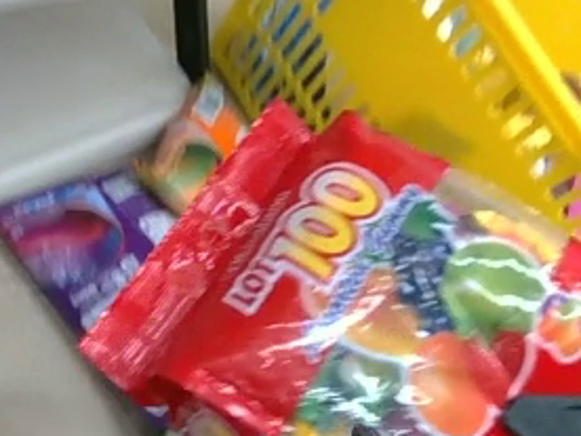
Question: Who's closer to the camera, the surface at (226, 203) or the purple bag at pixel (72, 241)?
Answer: The surface at (226, 203).

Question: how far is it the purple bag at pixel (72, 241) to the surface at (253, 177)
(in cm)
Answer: Approximately 22.4cm.

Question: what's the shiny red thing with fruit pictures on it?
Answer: a Lot 100 candy bag

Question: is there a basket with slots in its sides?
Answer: Yes, there's a slotted basket in view.

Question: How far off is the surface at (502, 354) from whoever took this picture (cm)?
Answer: Approximately 27.6cm.

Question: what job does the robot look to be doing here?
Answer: handling packaged snacks near a basket

